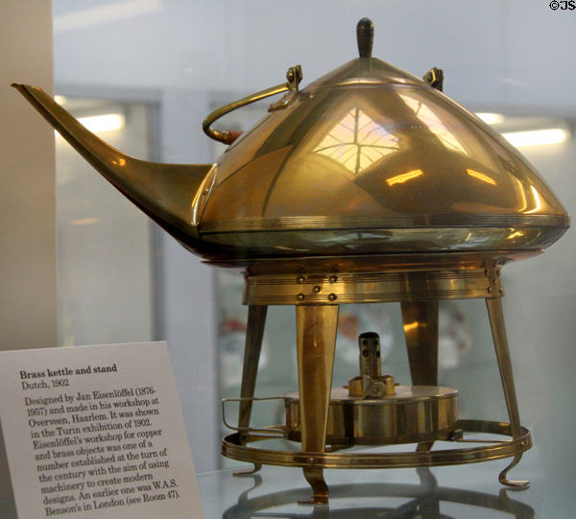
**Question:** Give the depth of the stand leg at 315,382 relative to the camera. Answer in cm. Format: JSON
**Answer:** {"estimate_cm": 84.6}

